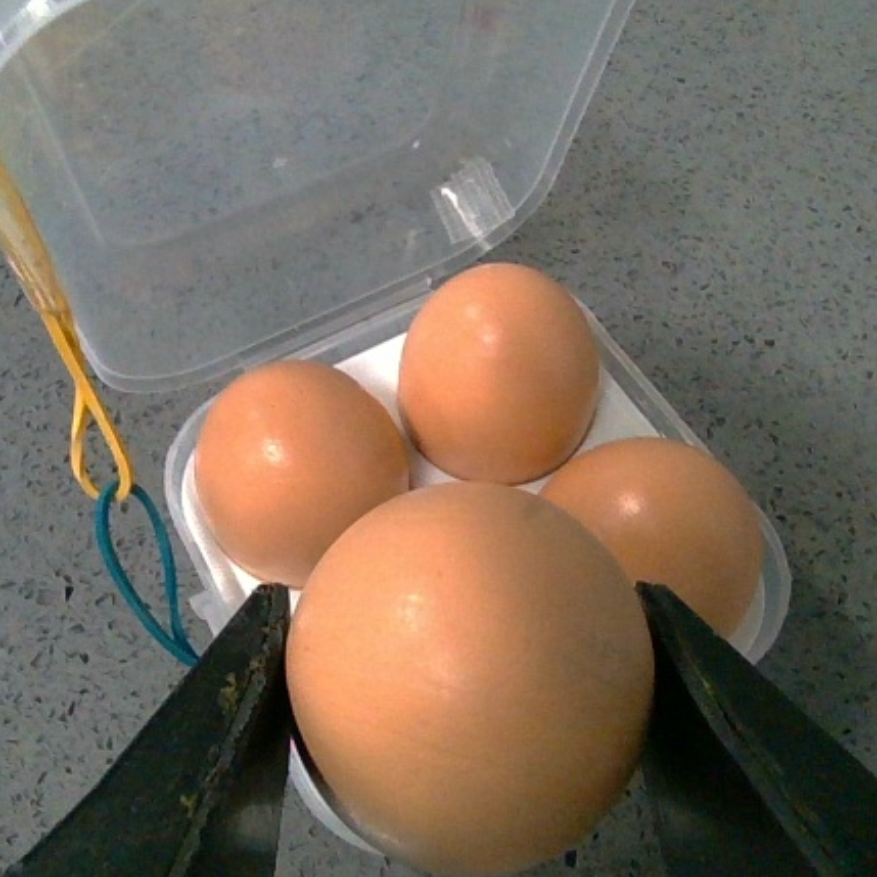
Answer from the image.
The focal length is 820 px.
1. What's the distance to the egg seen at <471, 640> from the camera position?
The egg seen at <471, 640> lies at roughly 7.6 centimeters from the camera.
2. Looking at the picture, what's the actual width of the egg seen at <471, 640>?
The estimated width of the egg seen at <471, 640> is 3.8 centimeters.
